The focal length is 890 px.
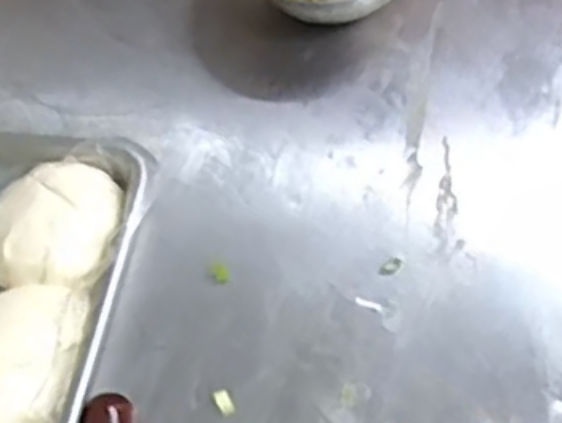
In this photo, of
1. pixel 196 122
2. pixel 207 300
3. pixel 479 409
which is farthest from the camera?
pixel 196 122

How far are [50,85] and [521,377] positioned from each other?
461 mm

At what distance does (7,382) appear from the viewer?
0.57m

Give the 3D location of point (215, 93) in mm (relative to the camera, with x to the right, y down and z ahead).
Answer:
(-53, -95, 719)

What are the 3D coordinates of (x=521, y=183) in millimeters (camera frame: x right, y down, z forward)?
(175, -20, 644)

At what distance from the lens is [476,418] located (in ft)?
1.84

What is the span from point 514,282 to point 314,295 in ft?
0.45

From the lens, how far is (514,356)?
1.897 ft

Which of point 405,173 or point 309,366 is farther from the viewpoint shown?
point 405,173

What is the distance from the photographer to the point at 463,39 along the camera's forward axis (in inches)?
28.03

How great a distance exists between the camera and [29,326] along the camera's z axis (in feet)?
1.97

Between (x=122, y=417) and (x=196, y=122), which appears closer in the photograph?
(x=122, y=417)

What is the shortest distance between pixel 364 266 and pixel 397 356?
2.69 inches

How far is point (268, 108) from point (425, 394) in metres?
0.26

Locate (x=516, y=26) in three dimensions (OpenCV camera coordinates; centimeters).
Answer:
(19.1, -15.0, 70.9)

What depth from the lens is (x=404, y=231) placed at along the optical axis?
0.63 metres

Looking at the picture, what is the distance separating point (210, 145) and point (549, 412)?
12.45 inches

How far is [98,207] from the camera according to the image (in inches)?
25.24

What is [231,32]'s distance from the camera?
74.3 centimetres

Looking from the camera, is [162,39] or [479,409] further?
[162,39]

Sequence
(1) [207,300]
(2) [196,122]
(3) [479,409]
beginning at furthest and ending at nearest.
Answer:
1. (2) [196,122]
2. (1) [207,300]
3. (3) [479,409]

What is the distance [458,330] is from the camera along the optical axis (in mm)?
591

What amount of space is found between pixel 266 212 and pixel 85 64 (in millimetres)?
234
